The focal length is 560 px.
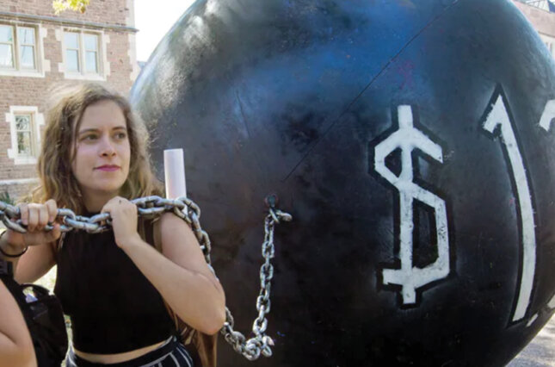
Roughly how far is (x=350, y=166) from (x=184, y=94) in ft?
2.89

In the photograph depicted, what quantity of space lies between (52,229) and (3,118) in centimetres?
1957

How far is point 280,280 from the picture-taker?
2381 millimetres

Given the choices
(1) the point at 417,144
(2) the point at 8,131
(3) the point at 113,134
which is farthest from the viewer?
(2) the point at 8,131

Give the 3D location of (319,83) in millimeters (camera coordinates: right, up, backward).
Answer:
(178, 419, -2371)

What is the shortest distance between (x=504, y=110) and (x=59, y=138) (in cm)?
184

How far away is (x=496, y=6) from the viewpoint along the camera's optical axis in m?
2.73

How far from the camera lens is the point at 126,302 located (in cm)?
175

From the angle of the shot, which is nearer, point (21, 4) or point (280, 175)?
point (280, 175)

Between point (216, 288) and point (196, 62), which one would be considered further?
point (196, 62)

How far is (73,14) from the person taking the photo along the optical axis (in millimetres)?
20750

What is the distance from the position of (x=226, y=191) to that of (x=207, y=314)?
35.4 inches

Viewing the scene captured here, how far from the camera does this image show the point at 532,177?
2.50 metres

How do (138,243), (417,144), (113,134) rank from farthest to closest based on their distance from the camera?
(417,144) → (113,134) → (138,243)

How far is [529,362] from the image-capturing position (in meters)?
4.15

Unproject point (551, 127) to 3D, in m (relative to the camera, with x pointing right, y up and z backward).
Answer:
(1.30, 0.26, -2.67)

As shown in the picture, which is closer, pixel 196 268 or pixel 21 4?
pixel 196 268

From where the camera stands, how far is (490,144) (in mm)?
2391

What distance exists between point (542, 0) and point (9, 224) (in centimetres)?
4044

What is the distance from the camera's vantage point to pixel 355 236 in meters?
2.32

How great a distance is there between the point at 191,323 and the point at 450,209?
1.23 m

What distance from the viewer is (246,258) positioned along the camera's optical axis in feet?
7.98

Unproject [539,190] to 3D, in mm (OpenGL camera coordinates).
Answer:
(1174, -33, -2523)
